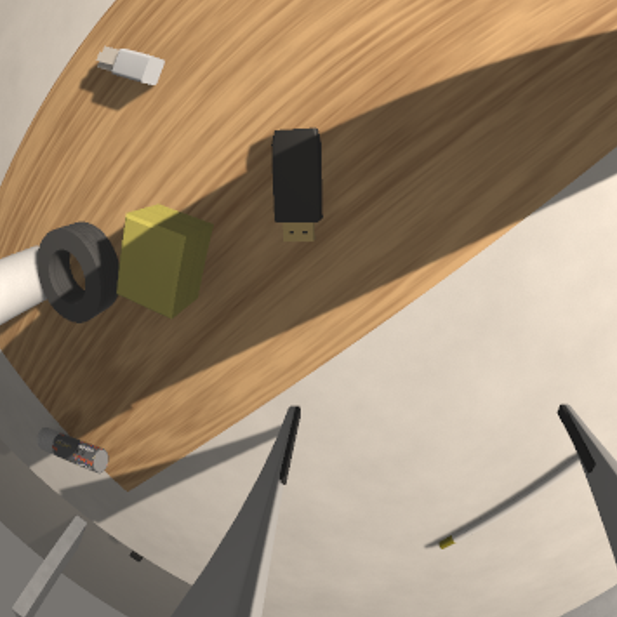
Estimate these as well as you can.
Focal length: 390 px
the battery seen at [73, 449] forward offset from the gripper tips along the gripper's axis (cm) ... 5
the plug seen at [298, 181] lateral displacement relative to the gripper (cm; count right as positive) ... -5
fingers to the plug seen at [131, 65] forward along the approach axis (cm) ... 7
